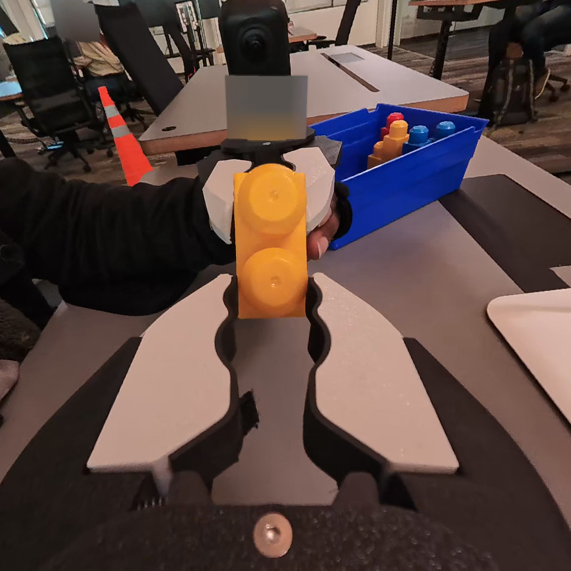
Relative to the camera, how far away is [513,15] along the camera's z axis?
2687 mm

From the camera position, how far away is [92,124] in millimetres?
3182

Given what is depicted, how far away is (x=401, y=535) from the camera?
4.9cm

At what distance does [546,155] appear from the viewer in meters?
2.353

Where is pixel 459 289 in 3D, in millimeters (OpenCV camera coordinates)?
(193, 6, 383)

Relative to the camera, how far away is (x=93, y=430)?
0.066 meters

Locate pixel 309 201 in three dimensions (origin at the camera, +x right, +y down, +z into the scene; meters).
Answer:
(0.012, -0.044, 0.178)

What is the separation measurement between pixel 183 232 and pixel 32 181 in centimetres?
18.3

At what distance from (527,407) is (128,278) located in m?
0.432

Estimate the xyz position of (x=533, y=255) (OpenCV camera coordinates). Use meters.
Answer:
(0.298, -0.035, 0.418)

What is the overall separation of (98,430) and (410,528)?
6.0cm

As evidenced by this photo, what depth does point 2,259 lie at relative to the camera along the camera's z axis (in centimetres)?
33.4

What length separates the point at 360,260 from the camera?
44.4 centimetres

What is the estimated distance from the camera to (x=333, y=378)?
0.265 ft

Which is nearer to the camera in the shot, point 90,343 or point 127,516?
point 127,516

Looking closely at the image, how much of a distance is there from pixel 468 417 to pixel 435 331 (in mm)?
290

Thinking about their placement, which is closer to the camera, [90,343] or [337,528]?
[337,528]

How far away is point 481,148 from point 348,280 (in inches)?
19.20

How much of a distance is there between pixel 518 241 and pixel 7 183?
1.984 ft

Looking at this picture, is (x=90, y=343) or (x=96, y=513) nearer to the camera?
(x=96, y=513)

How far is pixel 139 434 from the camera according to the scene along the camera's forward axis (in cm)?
6.5
